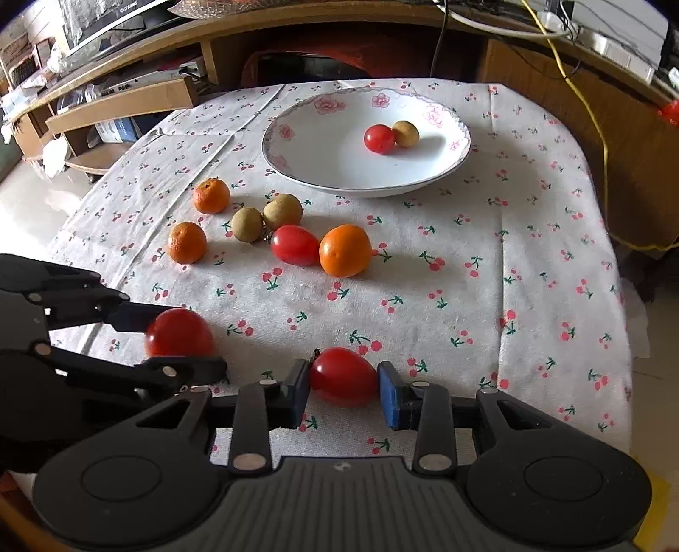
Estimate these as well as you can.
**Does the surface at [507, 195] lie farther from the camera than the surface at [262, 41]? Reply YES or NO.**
NO

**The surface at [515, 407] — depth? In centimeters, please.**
Approximately 7.4 centimetres

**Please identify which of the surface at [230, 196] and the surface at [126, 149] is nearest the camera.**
The surface at [230, 196]

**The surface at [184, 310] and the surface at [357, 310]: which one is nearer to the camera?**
The surface at [184, 310]

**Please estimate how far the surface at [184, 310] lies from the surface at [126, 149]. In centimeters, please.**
Approximately 77.6 centimetres

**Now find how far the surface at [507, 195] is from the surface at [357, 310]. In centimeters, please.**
Approximately 17.0 centimetres

